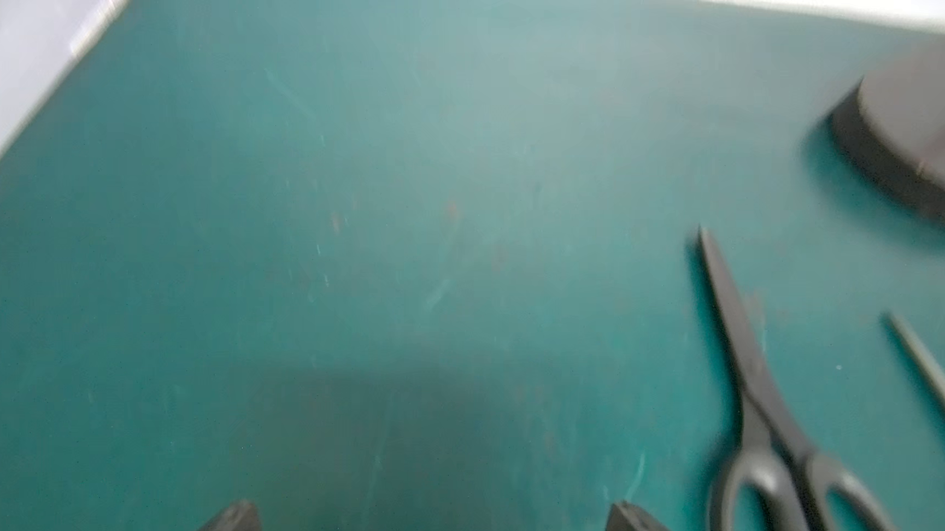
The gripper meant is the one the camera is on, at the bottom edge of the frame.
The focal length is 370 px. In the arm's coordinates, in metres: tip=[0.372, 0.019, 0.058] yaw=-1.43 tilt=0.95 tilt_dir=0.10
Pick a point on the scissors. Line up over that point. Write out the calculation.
Scissors: pixel (794, 483)
Spot straight below the gripper: (427, 524)
Error right in the image ~ 0.148 m
Error up in the image ~ 0.013 m
Image right, in the arm's axes = (cos(yaw), sin(yaw)) = (cos(-1.43), sin(-1.43)) = (0.140, -0.990)
Image up, in the arm's axes = (-sin(yaw), cos(yaw)) = (0.990, 0.140)
Move = error right * image right + error up * image up = 0.148 * (0.140, -0.990) + 0.013 * (0.990, 0.140) = (0.034, -0.145) m
Goal = tip + move = (0.372, 0.019) + (0.034, -0.145) = (0.406, -0.126) m
Length of the move = sqrt(0.034**2 + (-0.145)**2) = 0.149 m
Lined up to begin with (within 0.02 m)? 0.149 >= 0.02, so no
